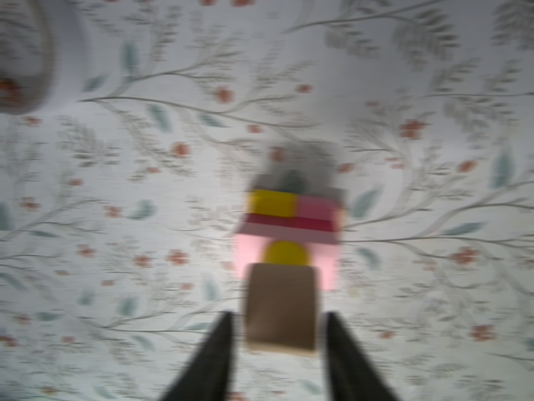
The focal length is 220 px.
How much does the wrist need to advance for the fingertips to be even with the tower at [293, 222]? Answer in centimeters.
6.1
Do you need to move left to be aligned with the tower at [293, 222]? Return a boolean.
False
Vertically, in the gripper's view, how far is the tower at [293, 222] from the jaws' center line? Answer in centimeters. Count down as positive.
-0.7
